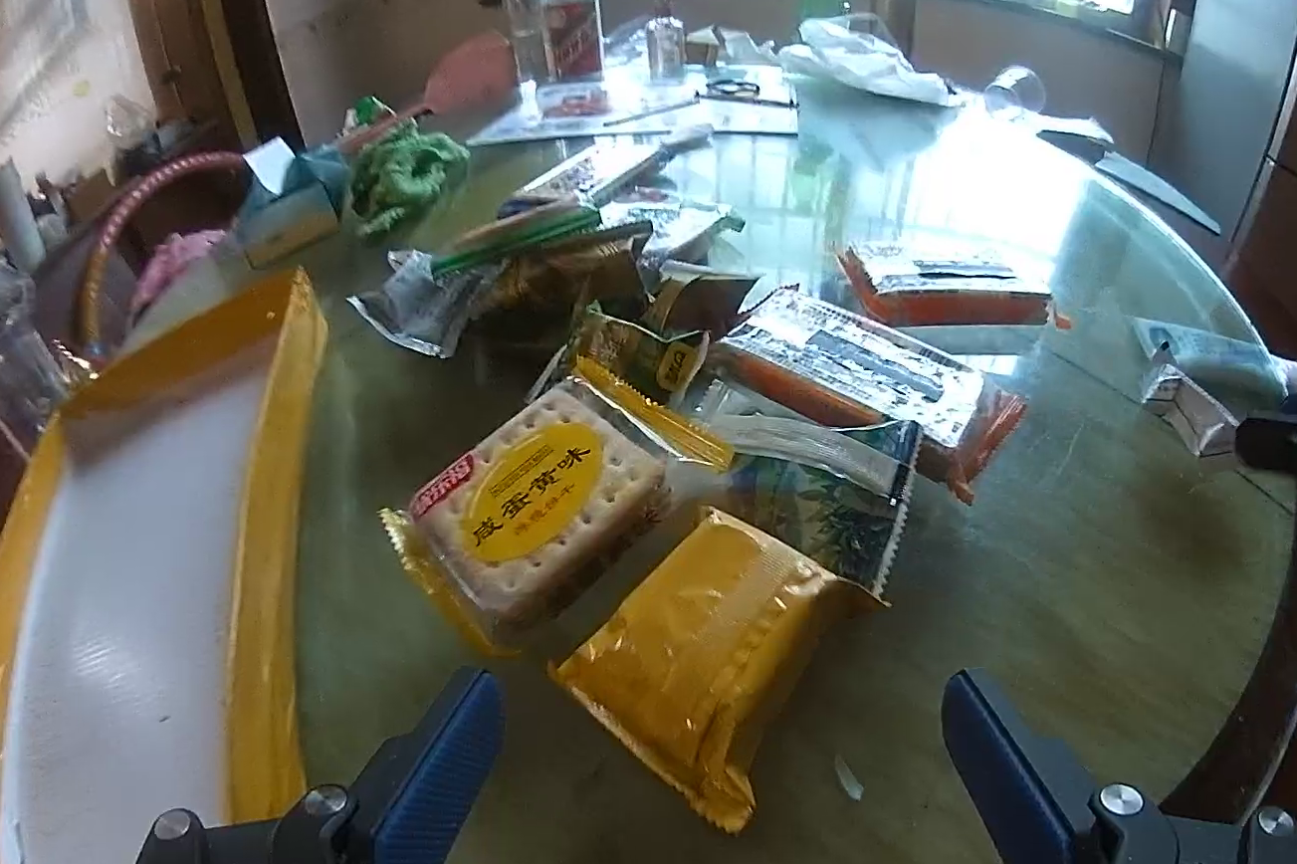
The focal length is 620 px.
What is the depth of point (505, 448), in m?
0.203
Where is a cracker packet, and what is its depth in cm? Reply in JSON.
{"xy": [838, 367], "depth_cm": 23.3}
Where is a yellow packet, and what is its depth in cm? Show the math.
Pixel: (694, 664)
Endpoints: (639, 758), (818, 564)
Span in the image = √((818 - 639)² + (758 - 564)²) = 264 px
Real span ≈ 7.0 cm
Depth = focal length × real span / span in the image = 620 × 7.0 / 264 = 16.4 cm
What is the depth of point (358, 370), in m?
0.306
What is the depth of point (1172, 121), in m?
1.080
